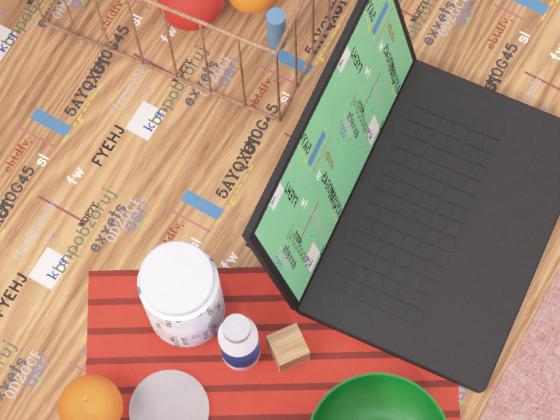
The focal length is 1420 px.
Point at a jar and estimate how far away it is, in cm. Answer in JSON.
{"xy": [181, 293], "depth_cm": 149.0}
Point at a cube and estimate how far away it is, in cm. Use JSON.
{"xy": [288, 347], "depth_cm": 157.7}
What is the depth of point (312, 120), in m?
1.486
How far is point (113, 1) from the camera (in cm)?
176.4
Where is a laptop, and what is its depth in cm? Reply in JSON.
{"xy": [409, 204], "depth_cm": 165.5}
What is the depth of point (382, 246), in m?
1.640
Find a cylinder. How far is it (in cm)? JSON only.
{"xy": [275, 26], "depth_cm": 167.8}
